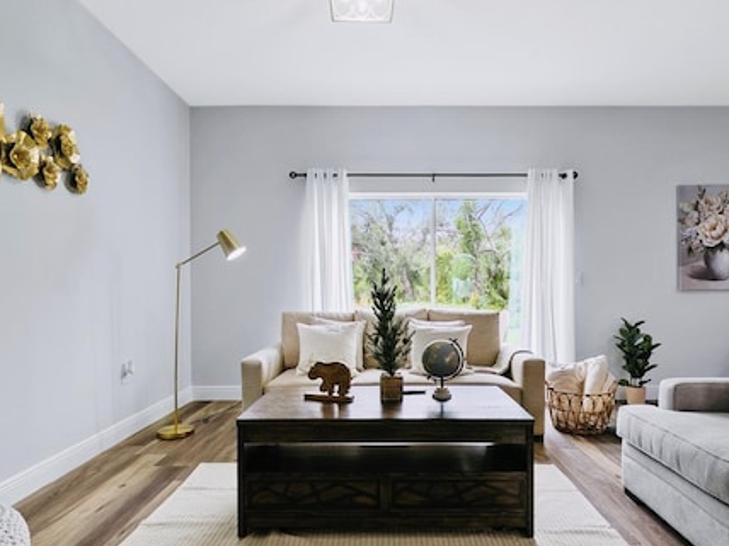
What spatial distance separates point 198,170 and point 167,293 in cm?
124

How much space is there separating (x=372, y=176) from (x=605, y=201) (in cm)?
215

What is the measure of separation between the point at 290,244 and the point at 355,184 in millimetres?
812

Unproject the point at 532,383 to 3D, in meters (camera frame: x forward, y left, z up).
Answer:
(3.74, -1.15, -0.76)

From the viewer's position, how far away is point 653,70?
4258 mm

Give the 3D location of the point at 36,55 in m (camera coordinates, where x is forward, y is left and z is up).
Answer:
(3.02, 1.71, 1.13)

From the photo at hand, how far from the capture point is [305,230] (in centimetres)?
511

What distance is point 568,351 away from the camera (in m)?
4.86

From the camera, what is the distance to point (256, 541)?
2198mm

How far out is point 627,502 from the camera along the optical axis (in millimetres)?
2603

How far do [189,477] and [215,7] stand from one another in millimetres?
2714

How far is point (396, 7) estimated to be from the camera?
3390mm

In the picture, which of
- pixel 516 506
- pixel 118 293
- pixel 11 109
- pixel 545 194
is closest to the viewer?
pixel 516 506

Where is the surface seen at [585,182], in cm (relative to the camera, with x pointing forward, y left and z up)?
(508, -202, 82)

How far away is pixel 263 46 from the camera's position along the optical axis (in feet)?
12.8

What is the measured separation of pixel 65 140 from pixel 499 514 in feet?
9.72

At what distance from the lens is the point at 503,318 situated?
14.7 ft

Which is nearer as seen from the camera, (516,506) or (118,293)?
(516,506)

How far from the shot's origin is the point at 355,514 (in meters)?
2.23

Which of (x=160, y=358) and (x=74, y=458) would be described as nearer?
(x=74, y=458)

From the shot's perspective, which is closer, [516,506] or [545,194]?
[516,506]

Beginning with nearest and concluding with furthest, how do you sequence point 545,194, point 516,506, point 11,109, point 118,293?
point 516,506
point 11,109
point 118,293
point 545,194

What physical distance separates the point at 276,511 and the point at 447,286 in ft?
10.7
